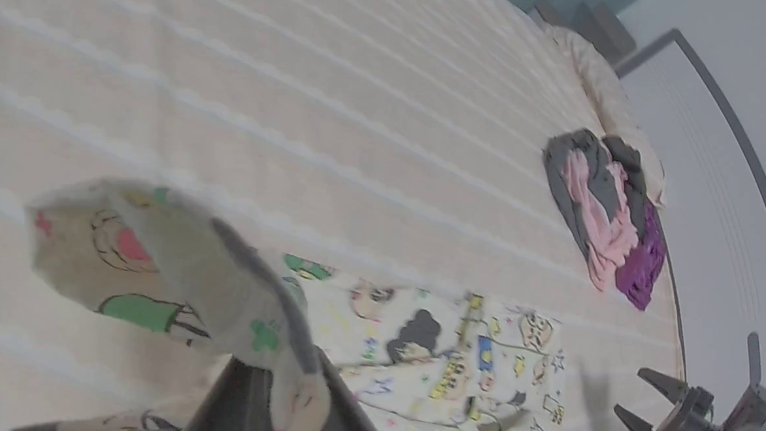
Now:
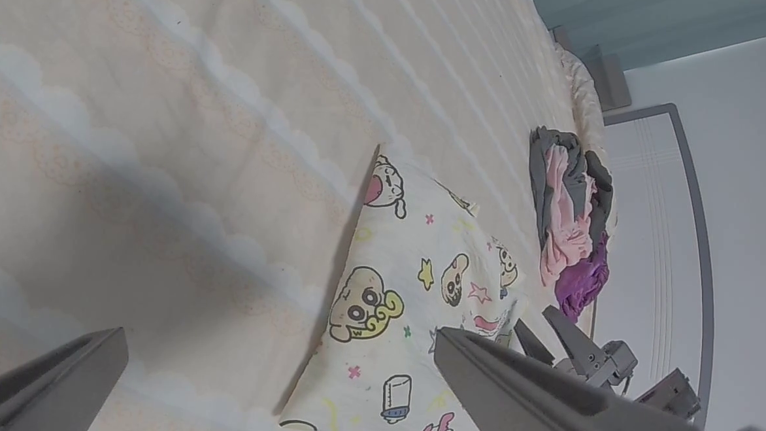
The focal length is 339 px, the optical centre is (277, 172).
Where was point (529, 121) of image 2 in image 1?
[538, 142]
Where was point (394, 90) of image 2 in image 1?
[387, 230]
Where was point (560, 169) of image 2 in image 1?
[582, 177]
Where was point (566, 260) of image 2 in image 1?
[614, 264]
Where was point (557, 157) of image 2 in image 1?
[575, 167]
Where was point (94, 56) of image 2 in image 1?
[146, 346]
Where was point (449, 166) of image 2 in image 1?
[461, 261]
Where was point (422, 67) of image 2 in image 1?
[409, 183]
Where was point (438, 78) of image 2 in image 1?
[428, 182]
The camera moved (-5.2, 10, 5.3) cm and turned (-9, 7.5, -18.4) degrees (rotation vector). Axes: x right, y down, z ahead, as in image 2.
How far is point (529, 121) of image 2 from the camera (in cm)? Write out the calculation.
In image 1: (538, 142)
Lens distortion: too large to triangulate
Depth ≈ 55.7 cm
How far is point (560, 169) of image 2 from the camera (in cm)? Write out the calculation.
In image 1: (582, 177)
Lens distortion: too large to triangulate
Depth ≈ 52.3 cm
